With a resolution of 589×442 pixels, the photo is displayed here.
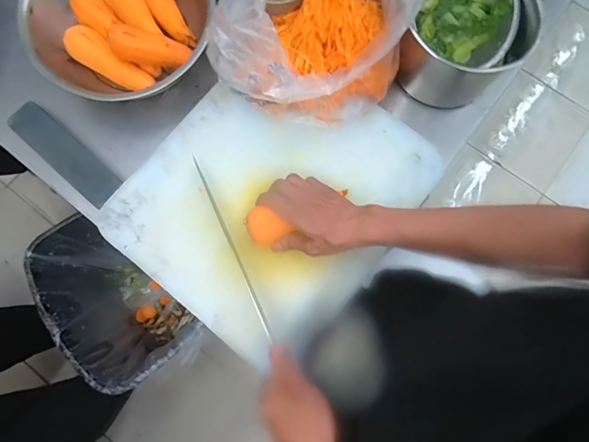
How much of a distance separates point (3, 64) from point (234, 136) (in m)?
0.398

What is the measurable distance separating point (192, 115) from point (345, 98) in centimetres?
22.2

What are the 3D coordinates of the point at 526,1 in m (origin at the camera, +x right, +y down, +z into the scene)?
(0.300, -0.283, 0.490)

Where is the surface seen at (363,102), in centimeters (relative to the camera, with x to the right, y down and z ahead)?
(9.7, -16.8, 53.7)

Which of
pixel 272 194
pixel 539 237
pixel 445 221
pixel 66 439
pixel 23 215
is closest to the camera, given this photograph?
pixel 539 237

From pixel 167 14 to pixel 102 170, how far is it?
25.5 centimetres

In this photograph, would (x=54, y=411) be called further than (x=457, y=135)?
Yes

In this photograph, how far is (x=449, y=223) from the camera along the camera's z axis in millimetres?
394

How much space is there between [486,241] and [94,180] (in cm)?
51.1

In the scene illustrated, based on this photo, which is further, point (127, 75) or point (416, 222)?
point (127, 75)

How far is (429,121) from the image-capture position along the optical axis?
1.936 feet

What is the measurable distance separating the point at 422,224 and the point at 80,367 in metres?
0.767

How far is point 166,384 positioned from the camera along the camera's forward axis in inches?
51.93

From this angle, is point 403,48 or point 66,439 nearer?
point 403,48

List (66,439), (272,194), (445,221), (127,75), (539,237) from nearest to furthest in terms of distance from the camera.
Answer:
1. (539,237)
2. (445,221)
3. (272,194)
4. (127,75)
5. (66,439)

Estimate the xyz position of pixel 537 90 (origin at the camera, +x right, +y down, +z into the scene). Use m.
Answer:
(0.909, -0.488, 1.418)

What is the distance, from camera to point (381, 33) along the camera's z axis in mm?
484

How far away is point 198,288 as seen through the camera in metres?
0.503

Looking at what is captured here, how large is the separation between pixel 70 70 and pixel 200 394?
45.32 inches

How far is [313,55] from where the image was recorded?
50.8cm

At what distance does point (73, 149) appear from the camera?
0.557 metres

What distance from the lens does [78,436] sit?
3.676 ft

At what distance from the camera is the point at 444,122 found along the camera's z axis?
0.585 m
